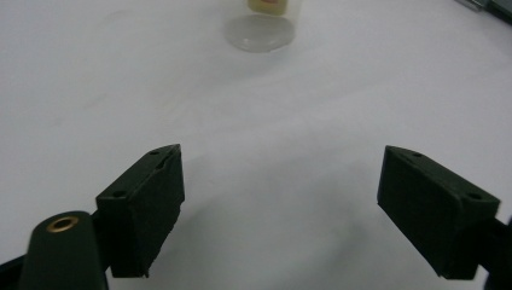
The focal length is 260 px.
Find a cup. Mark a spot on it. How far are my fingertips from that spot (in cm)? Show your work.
Where the fingertips would meet: pixel (278, 162), depth ≈ 11.4 cm
Cup: pixel (260, 24), depth ≈ 18.7 cm
Ahead = object depth - fingertip depth = 18.7 - 11.4 = 7.3 cm
Right of the fingertips ≈ -0.7 cm
Down from the fingertips ≈ -9.4 cm
Total distance = √(ahead² + right² + down²) = √(7.3² + (-0.7)² + (-9.4)²) = 11.9 cm
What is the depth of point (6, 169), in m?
0.12
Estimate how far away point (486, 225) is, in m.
0.06
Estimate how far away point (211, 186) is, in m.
0.12
